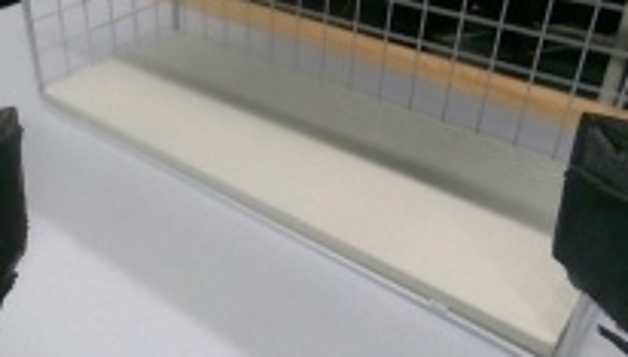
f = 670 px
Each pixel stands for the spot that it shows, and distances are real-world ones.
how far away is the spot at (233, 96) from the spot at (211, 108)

Best guess: 0.026 m.

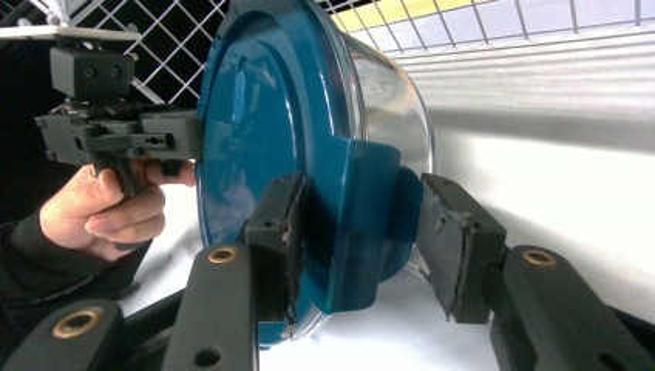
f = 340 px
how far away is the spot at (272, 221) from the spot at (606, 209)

Best guess: 0.125 m.

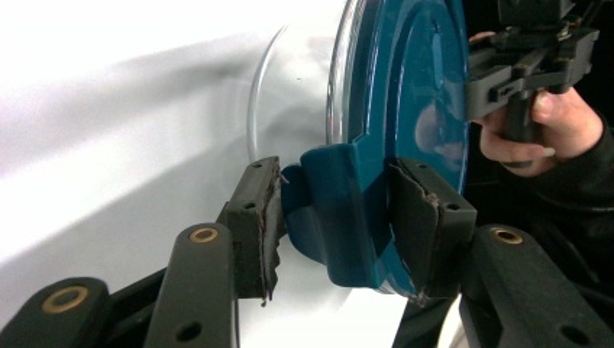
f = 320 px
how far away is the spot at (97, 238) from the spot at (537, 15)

Best guess: 0.308 m.

